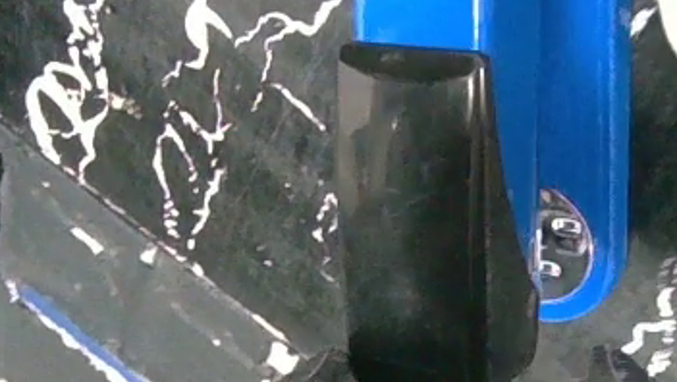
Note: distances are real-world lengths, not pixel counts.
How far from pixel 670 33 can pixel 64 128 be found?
0.654ft

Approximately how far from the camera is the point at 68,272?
30.4cm

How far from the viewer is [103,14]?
0.237 metres

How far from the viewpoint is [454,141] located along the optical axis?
0.402ft

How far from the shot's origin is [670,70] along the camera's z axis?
0.151 metres

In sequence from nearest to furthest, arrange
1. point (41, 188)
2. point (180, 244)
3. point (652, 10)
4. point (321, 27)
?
point (652, 10), point (321, 27), point (180, 244), point (41, 188)

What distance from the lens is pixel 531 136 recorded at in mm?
134

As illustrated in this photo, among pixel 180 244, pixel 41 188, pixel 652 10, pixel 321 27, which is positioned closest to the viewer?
pixel 652 10

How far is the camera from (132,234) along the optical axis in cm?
27.3

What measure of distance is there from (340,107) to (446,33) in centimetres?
2.0

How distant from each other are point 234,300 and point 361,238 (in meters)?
0.128

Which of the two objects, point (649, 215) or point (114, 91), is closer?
point (649, 215)

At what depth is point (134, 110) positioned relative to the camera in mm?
246

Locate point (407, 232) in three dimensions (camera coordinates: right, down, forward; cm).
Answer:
(1.1, 0.6, 13.0)

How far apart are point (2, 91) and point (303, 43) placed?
11.9cm

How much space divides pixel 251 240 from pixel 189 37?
55mm

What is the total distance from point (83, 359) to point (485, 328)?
0.224 m

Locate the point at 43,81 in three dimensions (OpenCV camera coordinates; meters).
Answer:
(-0.082, -0.030, 0.264)

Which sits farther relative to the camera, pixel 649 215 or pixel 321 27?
pixel 321 27

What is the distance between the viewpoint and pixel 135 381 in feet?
1.008

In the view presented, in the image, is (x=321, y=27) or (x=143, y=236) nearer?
(x=321, y=27)

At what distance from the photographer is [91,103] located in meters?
0.255

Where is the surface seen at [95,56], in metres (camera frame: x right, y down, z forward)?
(-0.063, -0.035, 0.246)
